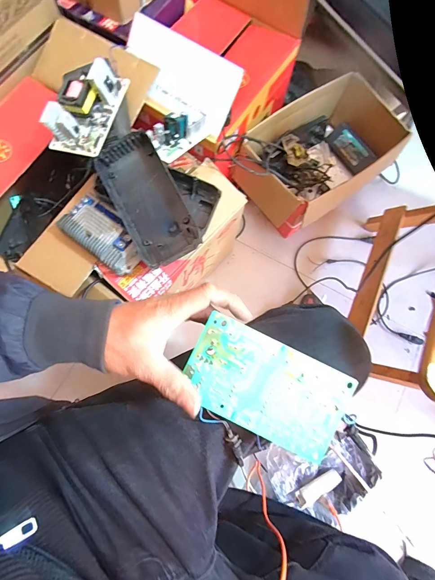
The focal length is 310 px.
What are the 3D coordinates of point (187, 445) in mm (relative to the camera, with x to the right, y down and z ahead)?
(-32, 166, 327)

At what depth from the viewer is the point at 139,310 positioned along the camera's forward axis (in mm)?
288

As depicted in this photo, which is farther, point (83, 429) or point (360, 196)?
point (360, 196)

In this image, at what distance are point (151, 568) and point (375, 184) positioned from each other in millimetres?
1067

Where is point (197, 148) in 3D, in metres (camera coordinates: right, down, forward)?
(-0.047, -0.327, 0.709)

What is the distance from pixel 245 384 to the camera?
304 millimetres

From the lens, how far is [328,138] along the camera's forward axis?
3.114 ft

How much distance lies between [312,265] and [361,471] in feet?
1.759

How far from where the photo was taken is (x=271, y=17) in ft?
2.305

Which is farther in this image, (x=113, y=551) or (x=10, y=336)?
(x=113, y=551)

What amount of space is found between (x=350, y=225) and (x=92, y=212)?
2.421 ft

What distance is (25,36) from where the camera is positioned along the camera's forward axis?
662mm

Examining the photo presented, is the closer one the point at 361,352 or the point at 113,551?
the point at 113,551

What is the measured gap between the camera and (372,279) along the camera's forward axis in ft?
2.537

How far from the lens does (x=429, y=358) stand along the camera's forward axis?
0.291m

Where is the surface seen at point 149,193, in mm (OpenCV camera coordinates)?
(-116, -165, 526)

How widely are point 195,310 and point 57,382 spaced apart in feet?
2.178

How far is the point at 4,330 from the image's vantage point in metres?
0.260

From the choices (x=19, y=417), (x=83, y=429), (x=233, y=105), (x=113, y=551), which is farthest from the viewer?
(x=233, y=105)

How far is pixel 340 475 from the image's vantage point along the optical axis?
2.350 feet

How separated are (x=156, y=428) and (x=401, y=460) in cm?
71.1

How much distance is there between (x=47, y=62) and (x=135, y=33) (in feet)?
0.702

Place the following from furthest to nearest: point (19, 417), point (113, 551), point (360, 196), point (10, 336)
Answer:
point (360, 196), point (19, 417), point (113, 551), point (10, 336)
